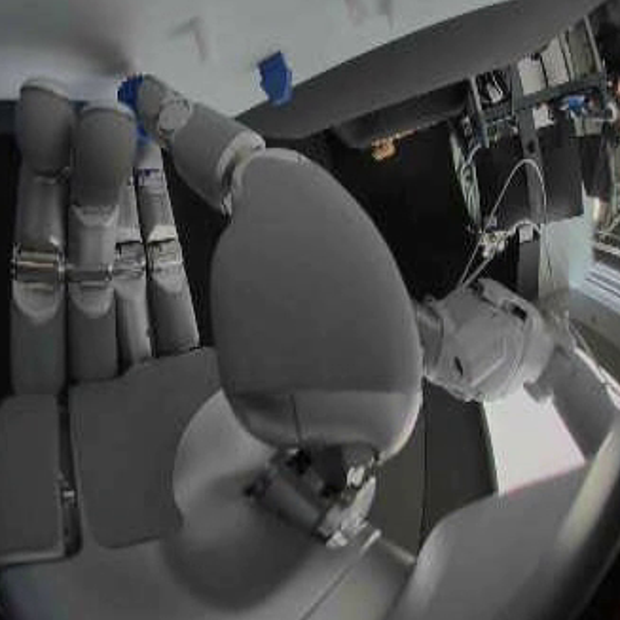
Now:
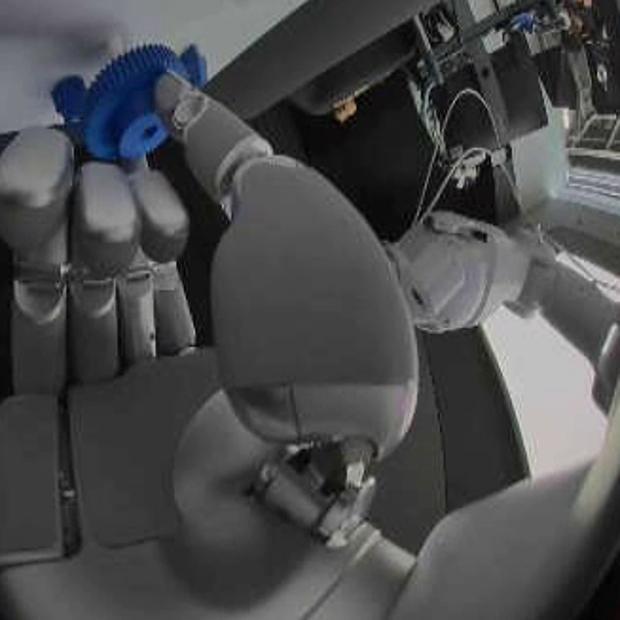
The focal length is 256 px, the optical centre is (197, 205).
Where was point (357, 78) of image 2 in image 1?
[404, 121]
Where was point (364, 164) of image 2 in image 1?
[394, 208]
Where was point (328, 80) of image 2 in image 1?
[379, 117]
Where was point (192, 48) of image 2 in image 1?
[278, 56]
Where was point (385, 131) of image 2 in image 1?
[420, 181]
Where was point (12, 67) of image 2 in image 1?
[76, 17]
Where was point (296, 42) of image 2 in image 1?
[370, 76]
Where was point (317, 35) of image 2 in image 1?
[391, 73]
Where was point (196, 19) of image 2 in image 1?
[297, 25]
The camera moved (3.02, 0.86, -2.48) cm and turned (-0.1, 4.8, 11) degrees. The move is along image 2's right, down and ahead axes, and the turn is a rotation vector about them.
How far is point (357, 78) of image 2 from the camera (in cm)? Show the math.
Match in image 1: (404, 121)
Lens distortion: too large to triangulate
Depth by eye ≈ 103.2 cm
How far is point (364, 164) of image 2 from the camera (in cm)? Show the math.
Match in image 1: (394, 208)
Lens distortion: too large to triangulate
Depth by eye ≈ 236.1 cm
